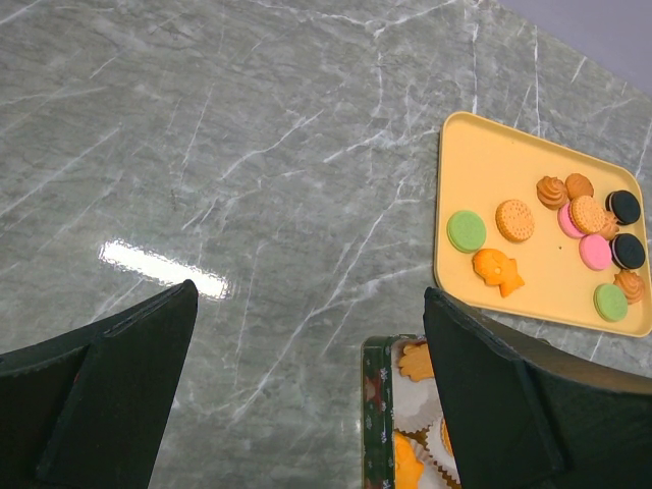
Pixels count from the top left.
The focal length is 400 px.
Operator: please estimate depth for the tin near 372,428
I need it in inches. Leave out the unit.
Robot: 13.0
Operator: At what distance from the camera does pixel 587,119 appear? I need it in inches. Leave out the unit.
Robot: 21.4
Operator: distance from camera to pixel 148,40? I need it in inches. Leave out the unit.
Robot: 14.4
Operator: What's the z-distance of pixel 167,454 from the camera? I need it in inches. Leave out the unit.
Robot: 11.7
